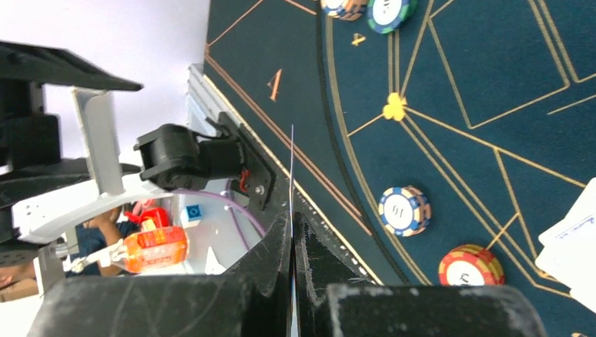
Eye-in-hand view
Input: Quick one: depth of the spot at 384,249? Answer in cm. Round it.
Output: 31 centimeters or so.
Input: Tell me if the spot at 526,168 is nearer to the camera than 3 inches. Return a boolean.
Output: False
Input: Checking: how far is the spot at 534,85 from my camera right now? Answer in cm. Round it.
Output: It's 20 centimeters away.
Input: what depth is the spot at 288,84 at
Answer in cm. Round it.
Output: Roughly 42 centimeters.
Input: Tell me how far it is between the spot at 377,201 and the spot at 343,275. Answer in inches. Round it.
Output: ~9 inches
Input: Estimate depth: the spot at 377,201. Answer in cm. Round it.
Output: It's 31 centimeters away.
